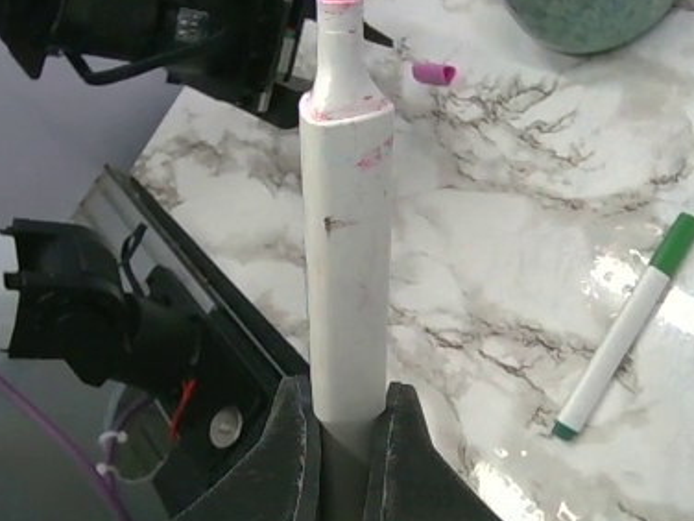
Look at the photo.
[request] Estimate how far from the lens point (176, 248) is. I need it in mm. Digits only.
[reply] 619
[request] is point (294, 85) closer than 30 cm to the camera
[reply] no
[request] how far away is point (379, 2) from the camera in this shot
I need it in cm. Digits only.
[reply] 57.1
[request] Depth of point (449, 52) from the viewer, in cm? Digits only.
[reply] 49.9
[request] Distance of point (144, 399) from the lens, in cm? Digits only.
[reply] 57.1
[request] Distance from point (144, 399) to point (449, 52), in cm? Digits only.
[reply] 34.6
